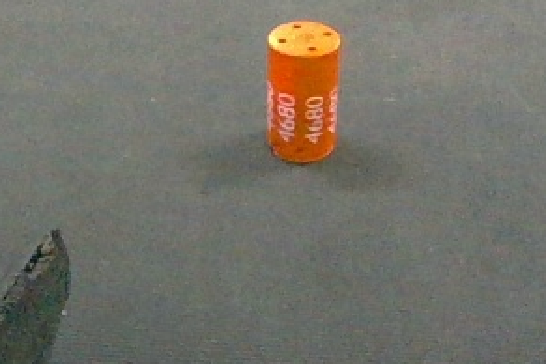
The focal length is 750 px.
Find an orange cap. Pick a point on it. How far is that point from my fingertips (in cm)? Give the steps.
Where the fingertips would meet: pixel (339, 257), depth ~ 10.1 cm
Orange cap: pixel (303, 47), depth ~ 45.9 cm
Ahead = object depth - fingertip depth = 45.9 - 10.1 = 35.8 cm
Right of the fingertips ~ 1.0 cm
Down from the fingertips ~ -4.9 cm
Total distance = sqrt(ahead**2 + right**2 + down**2) = sqrt(35.8**2 + 1.0**2 + (-4.9)**2) = 36.1 cm
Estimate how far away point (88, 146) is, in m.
0.503
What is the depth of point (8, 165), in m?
0.485
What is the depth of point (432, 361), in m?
0.359
